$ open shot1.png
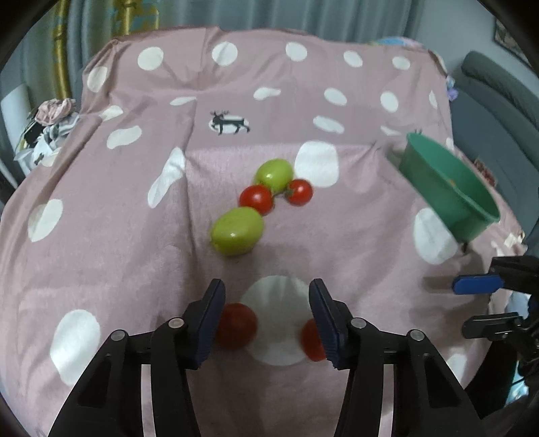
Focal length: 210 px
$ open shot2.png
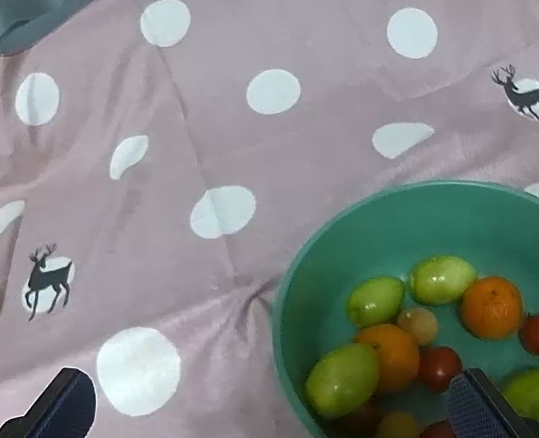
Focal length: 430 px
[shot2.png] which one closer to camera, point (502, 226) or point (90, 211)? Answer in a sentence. Out of point (502, 226) and point (90, 211), closest to the camera is point (502, 226).
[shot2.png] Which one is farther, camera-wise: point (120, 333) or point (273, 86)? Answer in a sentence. Of the two, point (120, 333) and point (273, 86), the farther is point (273, 86).
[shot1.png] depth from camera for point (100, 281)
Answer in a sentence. Relative to the camera, point (100, 281) sits at a depth of 5.3 in.
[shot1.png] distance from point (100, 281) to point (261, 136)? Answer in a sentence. Taking depth into account, point (100, 281) and point (261, 136) are 11.2 in apart.
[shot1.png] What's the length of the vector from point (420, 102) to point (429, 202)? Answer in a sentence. Going straight from point (420, 102) to point (429, 202) covers 21.5 in.
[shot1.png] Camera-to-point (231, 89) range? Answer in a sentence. The distance from the camera to point (231, 89) is 17.0 in.
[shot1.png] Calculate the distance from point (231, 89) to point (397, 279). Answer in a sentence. The straight-line distance between point (231, 89) and point (397, 279) is 20.8 in.
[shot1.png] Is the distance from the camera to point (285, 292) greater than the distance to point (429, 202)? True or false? false
